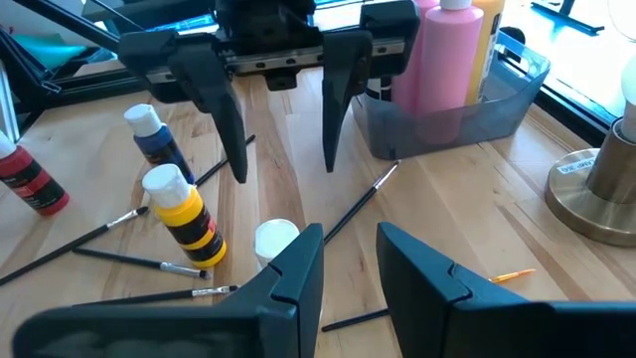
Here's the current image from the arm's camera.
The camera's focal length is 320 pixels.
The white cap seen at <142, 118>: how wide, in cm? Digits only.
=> 2.5
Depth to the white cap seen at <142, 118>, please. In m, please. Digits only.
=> 0.300
